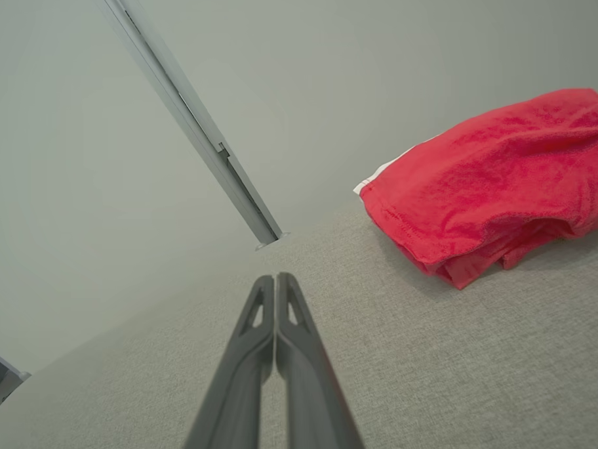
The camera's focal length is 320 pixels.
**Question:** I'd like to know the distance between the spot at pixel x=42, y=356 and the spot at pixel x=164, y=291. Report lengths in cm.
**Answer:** about 51.7 centimetres

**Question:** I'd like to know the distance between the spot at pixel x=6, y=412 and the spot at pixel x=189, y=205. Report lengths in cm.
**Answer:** about 53.0 centimetres

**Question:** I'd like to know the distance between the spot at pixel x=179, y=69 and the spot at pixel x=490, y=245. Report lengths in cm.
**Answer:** about 66.2 centimetres

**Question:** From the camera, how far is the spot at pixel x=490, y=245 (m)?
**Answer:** about 0.222 metres

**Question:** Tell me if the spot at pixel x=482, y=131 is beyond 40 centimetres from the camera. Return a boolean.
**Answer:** false

